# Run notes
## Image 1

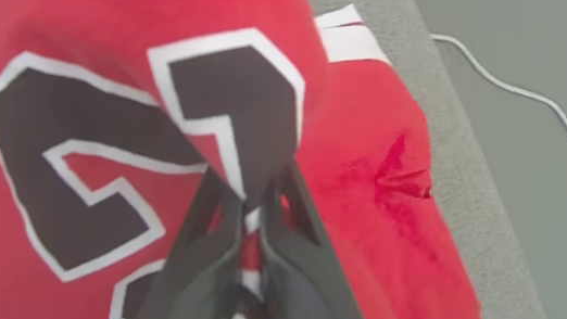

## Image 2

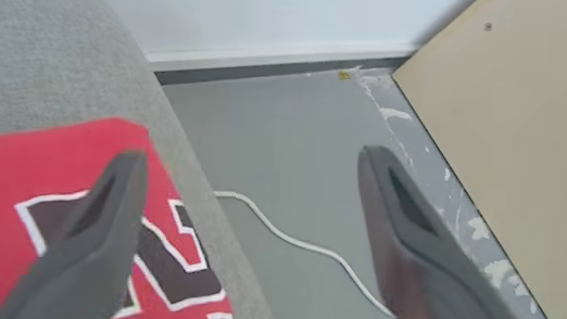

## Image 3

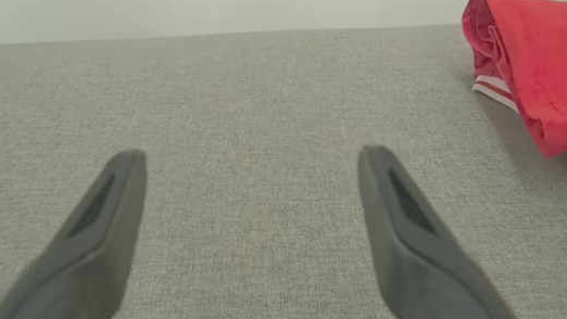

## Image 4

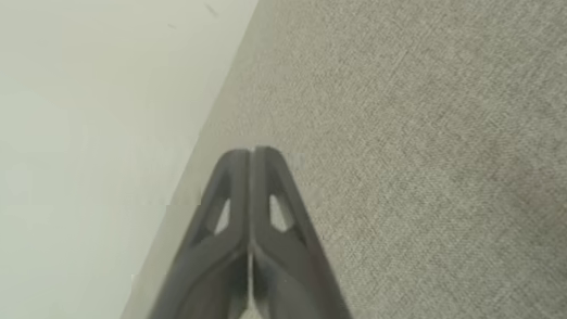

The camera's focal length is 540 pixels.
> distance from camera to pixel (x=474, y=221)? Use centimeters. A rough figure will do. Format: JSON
{"value_cm": 18}
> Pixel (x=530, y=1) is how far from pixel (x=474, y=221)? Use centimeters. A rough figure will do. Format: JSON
{"value_cm": 7}
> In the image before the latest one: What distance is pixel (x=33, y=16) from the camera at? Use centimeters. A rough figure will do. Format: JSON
{"value_cm": 61}
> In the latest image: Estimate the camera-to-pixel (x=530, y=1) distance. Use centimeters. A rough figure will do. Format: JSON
{"value_cm": 18}
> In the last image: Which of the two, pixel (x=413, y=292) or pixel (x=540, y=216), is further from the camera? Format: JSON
{"value": "pixel (x=413, y=292)"}
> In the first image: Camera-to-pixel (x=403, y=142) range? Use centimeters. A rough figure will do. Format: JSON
{"value_cm": 25}
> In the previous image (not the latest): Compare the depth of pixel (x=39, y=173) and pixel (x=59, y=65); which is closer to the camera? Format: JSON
{"value": "pixel (x=39, y=173)"}
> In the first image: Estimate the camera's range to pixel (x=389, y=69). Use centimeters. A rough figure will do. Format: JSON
{"value_cm": 27}
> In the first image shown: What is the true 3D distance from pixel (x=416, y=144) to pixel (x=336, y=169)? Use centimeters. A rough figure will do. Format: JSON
{"value_cm": 5}
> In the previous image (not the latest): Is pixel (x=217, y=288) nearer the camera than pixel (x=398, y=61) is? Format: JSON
{"value": true}
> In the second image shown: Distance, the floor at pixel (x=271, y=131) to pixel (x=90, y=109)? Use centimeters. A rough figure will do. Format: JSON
{"value_cm": 61}
